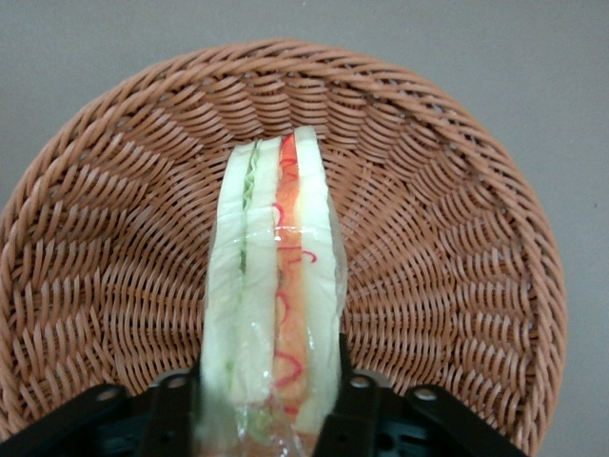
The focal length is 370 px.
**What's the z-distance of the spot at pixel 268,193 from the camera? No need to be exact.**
Roughly 6 inches

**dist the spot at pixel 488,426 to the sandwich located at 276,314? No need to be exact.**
Roughly 3 inches

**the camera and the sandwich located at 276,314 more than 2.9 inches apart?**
Yes

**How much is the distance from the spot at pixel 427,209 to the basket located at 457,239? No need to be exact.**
Roughly 1 inch

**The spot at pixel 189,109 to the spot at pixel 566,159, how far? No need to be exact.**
Roughly 9 inches

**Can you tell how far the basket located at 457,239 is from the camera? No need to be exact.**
Roughly 8 inches

